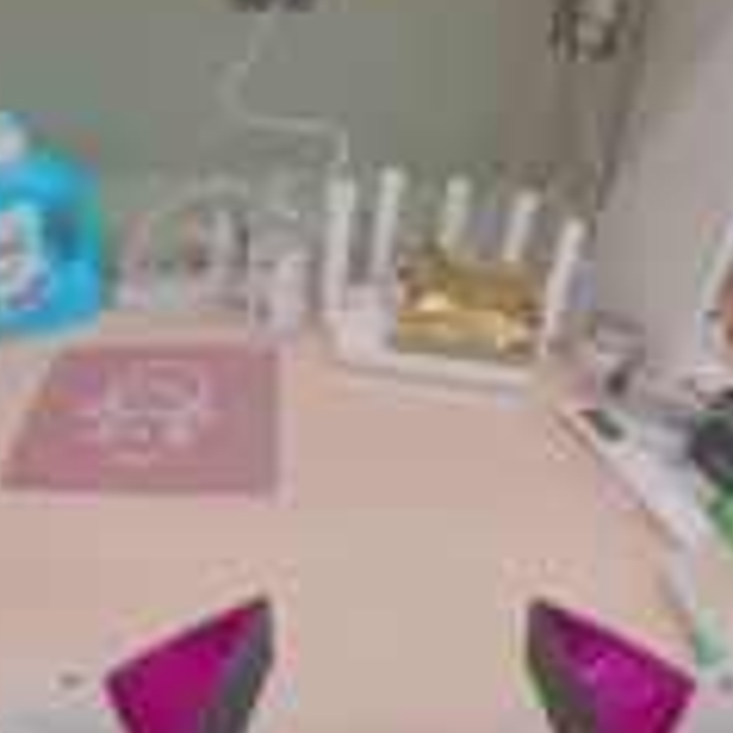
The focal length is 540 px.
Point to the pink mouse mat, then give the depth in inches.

(139, 419), 19in

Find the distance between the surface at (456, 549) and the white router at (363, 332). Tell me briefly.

Just about 10in.

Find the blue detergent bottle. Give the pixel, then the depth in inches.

(27, 232), 20in

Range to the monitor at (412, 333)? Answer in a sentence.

I'd need a view that shows the monitor, and this one doesn't.

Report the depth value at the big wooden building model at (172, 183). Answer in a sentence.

There isn't a big wooden building model in this view.

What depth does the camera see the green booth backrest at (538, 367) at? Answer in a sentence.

I can't see the green booth backrest here.

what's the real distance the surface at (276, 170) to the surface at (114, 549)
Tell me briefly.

About 15in.

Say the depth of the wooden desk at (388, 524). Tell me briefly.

16in.

